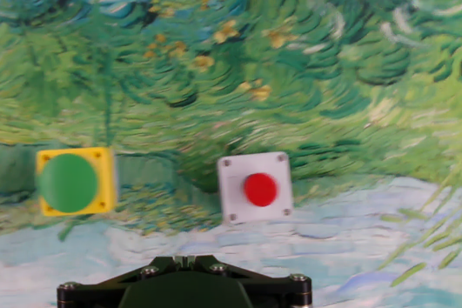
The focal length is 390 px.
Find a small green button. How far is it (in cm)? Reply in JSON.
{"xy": [68, 178], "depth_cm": 40.0}
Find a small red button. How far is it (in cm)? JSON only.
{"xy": [259, 185], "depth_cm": 39.6}
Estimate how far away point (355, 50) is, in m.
0.49
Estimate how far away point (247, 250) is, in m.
0.49
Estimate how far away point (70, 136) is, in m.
0.48
